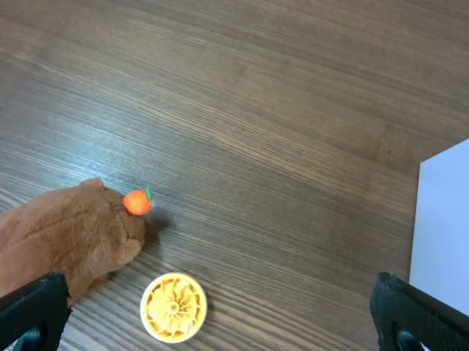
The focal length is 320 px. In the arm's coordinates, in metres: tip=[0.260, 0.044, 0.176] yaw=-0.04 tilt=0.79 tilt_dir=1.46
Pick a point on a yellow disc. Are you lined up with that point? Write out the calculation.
Yellow disc: pixel (174, 303)
Going straight down, the gripper lands at: (203, 286)
Offset right in the picture ~ -0.023 m
Offset up in the picture ~ -0.012 m
Picture right, in the arm's axes = (cos(yaw), sin(yaw)) = (cos(-0.04), sin(-0.04)) = (0.999, -0.040)
Picture up, in the arm's axes = (-sin(yaw), cos(yaw)) = (0.040, 0.999)
Move = offset right * picture right + offset up * picture up = -0.023 * (0.999, -0.040) + (-0.012) * (0.040, 0.999) = (-0.023, -0.011) m
New position = tip + move = (0.260, 0.044) + (-0.023, -0.011) = (0.237, 0.033) m
Distance to move = sqrt((-0.023)**2 + (-0.011)**2) = 0.025 m
Lined up (within 0.02 m)? 0.025 >= 0.02, so no
